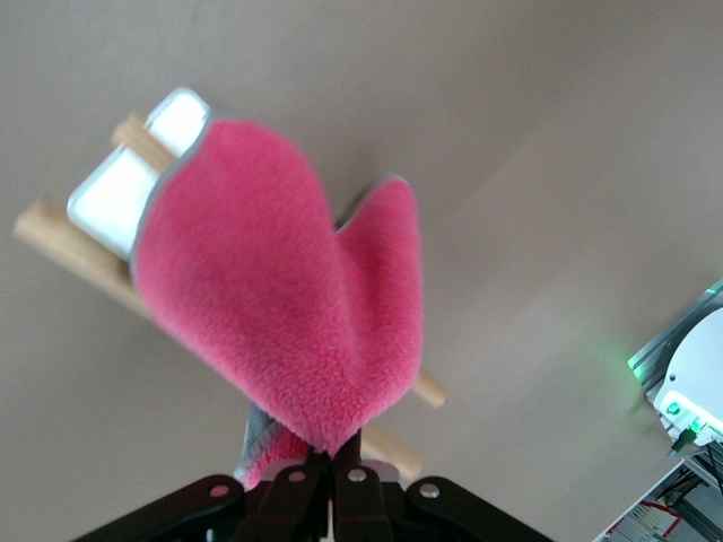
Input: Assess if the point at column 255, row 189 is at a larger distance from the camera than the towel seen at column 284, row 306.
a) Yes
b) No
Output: a
